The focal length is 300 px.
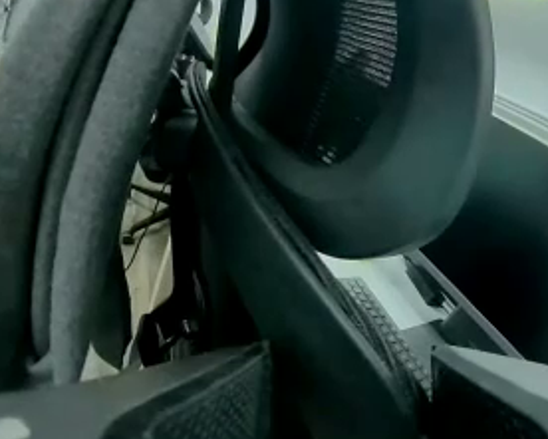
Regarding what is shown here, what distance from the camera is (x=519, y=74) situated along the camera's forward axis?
237.6 cm

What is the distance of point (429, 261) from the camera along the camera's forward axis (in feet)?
1.66

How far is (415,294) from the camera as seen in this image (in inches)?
24.86

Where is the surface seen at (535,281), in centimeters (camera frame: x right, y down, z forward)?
(39.7, 10.4, 34.9)

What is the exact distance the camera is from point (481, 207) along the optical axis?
1.439 ft

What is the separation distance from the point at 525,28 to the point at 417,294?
3852 mm

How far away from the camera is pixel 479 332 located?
45.4 cm

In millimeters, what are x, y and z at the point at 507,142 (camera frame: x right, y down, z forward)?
(403, -137, 411)

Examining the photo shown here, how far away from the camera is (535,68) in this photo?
7.265 ft

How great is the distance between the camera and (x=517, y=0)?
89.07 inches

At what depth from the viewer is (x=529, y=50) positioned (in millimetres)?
2265

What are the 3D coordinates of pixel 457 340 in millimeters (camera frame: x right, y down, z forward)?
(344, 244, 488)

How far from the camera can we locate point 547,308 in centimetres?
32.7
